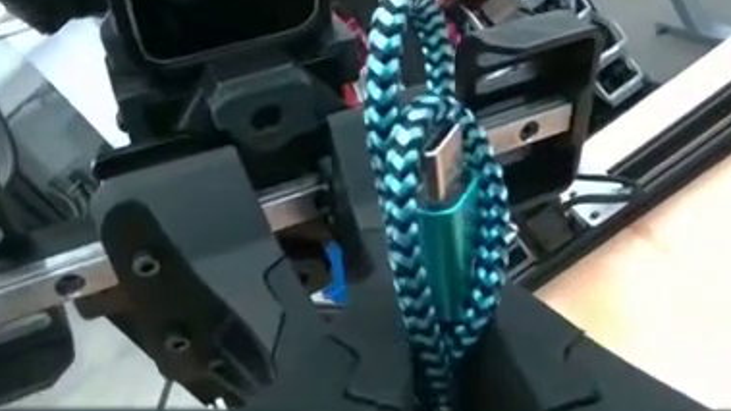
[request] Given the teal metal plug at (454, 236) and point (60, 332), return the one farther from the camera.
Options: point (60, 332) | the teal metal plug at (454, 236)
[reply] point (60, 332)
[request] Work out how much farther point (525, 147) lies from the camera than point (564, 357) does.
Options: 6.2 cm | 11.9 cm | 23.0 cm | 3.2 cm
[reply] 11.9 cm
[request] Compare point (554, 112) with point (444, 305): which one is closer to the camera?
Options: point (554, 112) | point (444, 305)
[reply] point (444, 305)
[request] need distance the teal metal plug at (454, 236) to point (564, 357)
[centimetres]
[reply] 1.9 cm
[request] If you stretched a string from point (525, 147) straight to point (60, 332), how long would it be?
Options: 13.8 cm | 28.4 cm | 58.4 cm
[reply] 13.8 cm
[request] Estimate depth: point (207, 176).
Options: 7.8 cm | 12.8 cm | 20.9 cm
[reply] 12.8 cm
